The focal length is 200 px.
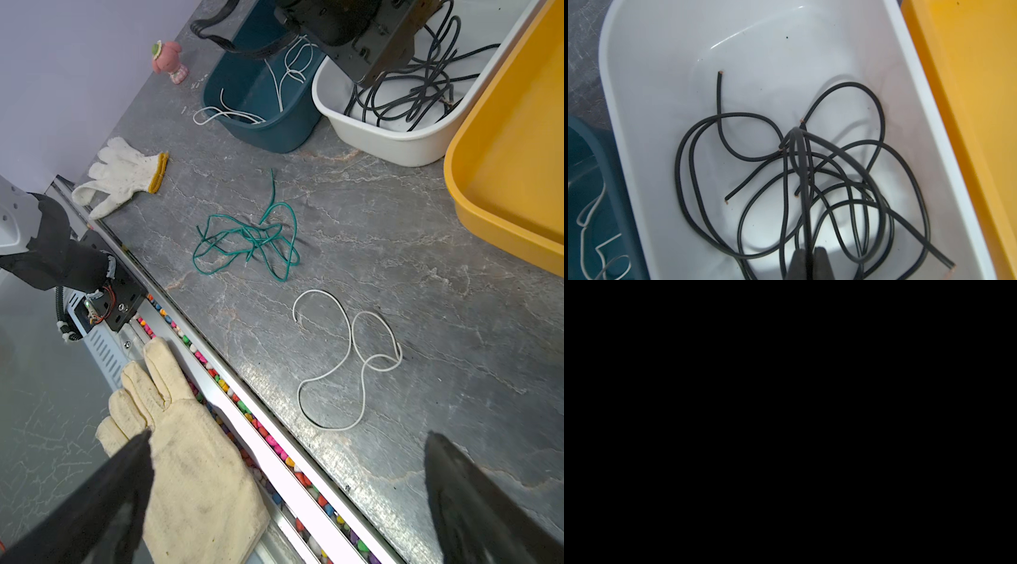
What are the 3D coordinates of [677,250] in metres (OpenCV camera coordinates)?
(-0.070, 0.064, 0.126)

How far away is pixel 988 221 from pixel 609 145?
20.4cm

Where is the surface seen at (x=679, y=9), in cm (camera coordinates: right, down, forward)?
(-7.6, -8.3, 14.6)

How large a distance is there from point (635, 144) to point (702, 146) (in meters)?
0.049

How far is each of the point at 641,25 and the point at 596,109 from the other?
12.4 centimetres

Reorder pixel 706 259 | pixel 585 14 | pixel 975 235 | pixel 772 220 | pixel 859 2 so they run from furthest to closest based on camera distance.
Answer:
pixel 585 14 > pixel 772 220 > pixel 706 259 > pixel 859 2 > pixel 975 235

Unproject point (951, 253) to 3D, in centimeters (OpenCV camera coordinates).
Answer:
(8.3, 5.6, 9.8)

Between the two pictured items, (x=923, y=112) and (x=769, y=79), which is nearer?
(x=923, y=112)

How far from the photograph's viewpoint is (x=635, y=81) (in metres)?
0.138

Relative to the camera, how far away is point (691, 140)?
6.42 inches

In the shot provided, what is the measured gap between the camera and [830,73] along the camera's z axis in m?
0.160

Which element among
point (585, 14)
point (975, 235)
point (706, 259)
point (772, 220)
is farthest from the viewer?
point (585, 14)

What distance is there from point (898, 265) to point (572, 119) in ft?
0.743

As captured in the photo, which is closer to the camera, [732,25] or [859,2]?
[859,2]

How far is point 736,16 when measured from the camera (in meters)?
0.163

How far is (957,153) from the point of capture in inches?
3.54

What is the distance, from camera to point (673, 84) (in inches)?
6.50

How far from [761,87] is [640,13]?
0.085 m

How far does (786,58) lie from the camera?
170 mm

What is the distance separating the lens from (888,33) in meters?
0.099

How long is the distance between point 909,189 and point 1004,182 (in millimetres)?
71

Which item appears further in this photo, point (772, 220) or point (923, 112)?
point (772, 220)

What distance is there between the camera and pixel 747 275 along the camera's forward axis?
16.2cm
